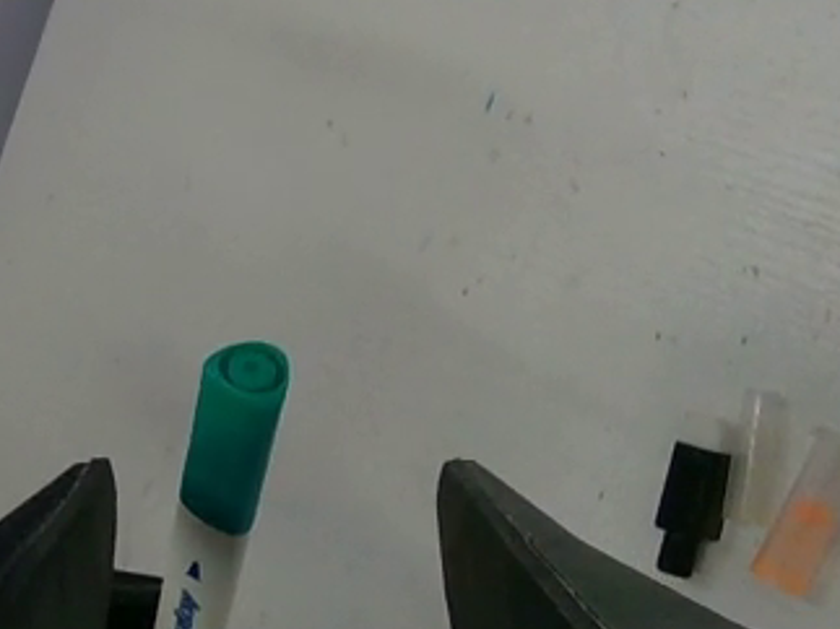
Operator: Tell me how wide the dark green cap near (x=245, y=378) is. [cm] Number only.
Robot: 1.1
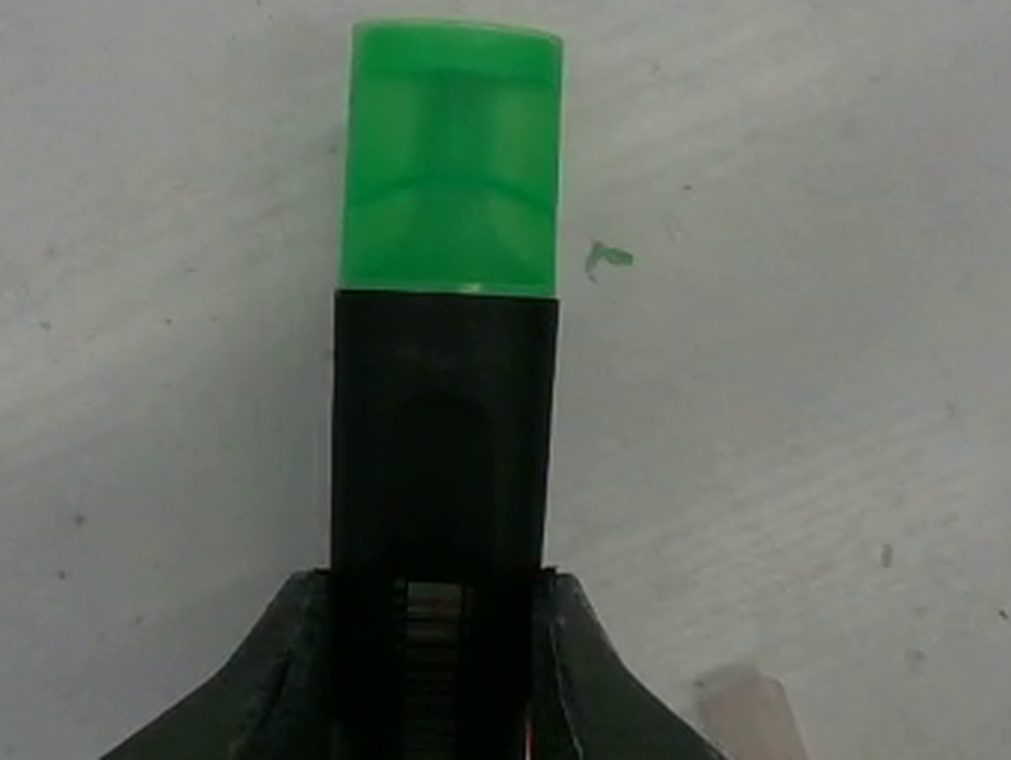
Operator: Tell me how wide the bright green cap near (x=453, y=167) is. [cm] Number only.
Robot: 2.5
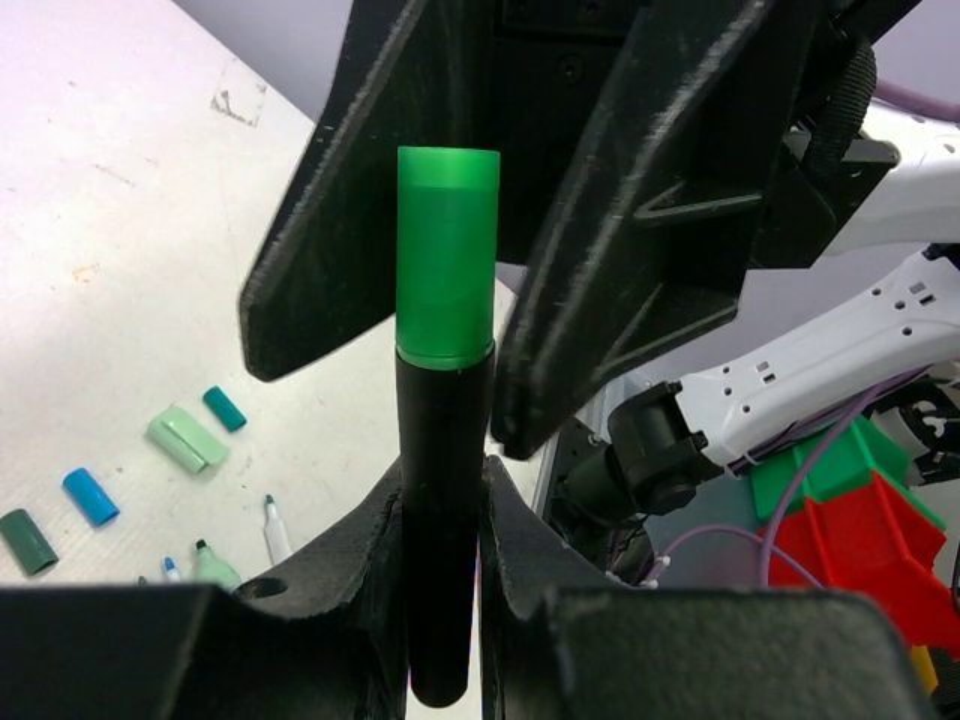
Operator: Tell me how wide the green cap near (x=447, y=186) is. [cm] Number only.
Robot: 1.5
